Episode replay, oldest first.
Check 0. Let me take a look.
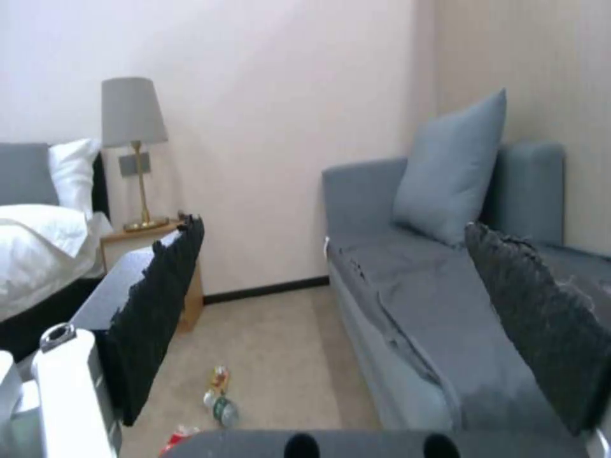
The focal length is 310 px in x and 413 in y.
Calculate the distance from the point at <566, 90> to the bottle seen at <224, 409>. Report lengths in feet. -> 4.7
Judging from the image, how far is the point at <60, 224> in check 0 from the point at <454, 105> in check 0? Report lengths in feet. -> 6.6
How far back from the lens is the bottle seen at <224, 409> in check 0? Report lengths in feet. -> 3.3
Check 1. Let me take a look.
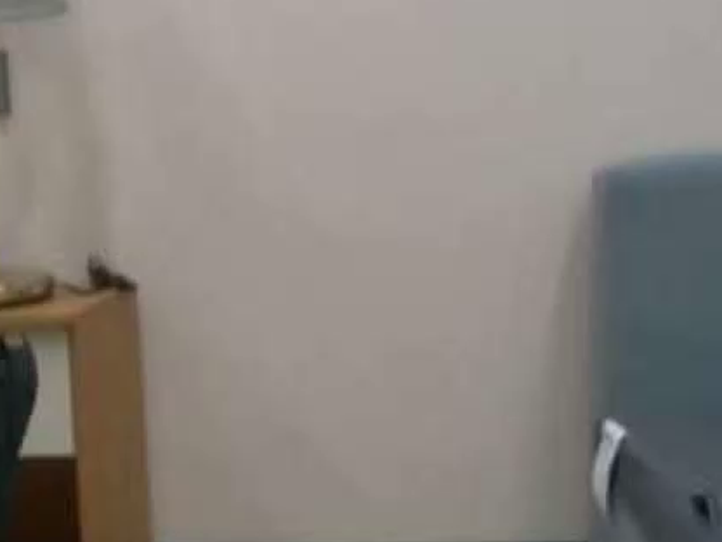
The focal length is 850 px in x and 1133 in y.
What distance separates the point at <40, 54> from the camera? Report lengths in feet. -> 5.0
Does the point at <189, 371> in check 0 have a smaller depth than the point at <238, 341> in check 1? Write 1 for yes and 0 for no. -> 1
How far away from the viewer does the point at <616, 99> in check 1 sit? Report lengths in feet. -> 4.9
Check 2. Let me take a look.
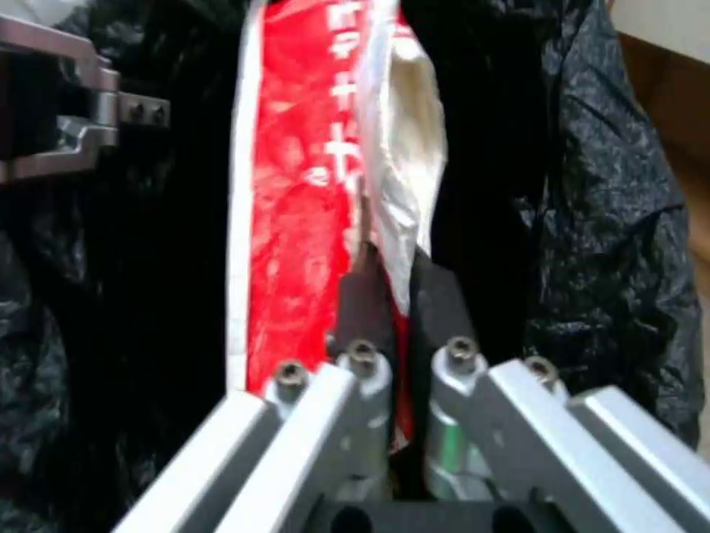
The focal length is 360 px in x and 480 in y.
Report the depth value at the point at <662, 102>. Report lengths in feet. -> 2.8
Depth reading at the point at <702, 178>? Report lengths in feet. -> 2.5
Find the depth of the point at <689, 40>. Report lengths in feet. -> 2.0
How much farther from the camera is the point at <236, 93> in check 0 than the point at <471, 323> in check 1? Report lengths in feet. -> 1.1
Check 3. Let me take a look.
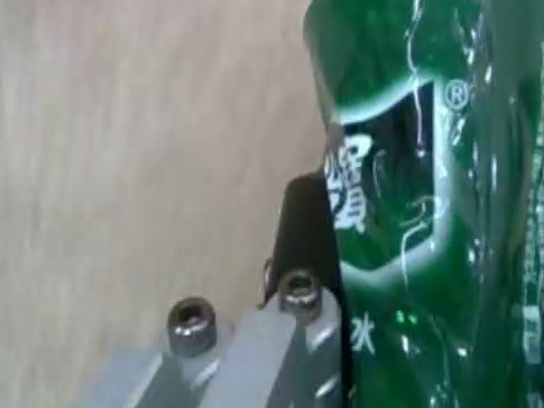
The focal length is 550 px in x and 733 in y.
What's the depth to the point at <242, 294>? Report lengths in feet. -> 0.8
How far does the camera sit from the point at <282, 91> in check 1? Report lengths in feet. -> 5.0
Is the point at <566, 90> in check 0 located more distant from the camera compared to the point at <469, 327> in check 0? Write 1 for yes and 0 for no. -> 1
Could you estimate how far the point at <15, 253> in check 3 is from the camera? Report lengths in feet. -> 0.9
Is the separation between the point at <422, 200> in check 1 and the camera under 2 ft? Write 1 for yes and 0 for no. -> 0
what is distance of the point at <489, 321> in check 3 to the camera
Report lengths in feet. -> 0.3
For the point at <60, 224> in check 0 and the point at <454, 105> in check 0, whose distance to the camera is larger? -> point at <454, 105> in check 0
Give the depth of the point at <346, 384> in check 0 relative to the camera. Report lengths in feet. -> 3.7
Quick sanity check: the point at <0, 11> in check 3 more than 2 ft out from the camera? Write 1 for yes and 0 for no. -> 0
